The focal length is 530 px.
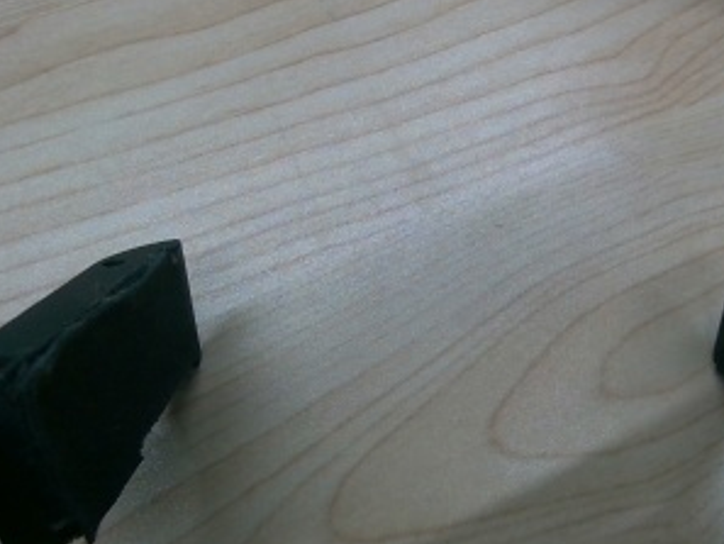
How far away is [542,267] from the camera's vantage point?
0.10 metres

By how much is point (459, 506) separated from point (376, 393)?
0.92 inches

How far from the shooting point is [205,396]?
0.10m

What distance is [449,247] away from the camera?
0.340ft

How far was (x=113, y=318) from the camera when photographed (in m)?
0.07

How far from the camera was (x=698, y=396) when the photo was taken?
89 millimetres

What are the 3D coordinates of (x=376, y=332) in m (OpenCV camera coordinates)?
(0.003, 0.011, 0.099)

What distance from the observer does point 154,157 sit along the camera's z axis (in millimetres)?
117

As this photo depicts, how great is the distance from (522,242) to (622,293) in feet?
0.07

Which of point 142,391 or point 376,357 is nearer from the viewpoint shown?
point 142,391

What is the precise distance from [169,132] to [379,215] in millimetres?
50

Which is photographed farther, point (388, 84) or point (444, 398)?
point (388, 84)

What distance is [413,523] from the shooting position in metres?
0.09

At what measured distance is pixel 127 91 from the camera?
12.4 centimetres

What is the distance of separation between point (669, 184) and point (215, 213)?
0.308 ft

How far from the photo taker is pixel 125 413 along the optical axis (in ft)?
0.23

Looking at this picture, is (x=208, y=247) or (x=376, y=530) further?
(x=208, y=247)

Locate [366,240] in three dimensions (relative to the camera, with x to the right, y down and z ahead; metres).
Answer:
(0.001, -0.006, 0.106)

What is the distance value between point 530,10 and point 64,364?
0.401 ft

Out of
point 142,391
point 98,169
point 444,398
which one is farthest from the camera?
point 98,169

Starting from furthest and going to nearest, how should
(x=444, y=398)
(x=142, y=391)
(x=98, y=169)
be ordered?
(x=98, y=169) > (x=444, y=398) > (x=142, y=391)

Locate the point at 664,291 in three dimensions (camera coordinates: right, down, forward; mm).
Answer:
(58, 4, 96)

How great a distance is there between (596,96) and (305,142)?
66 millimetres
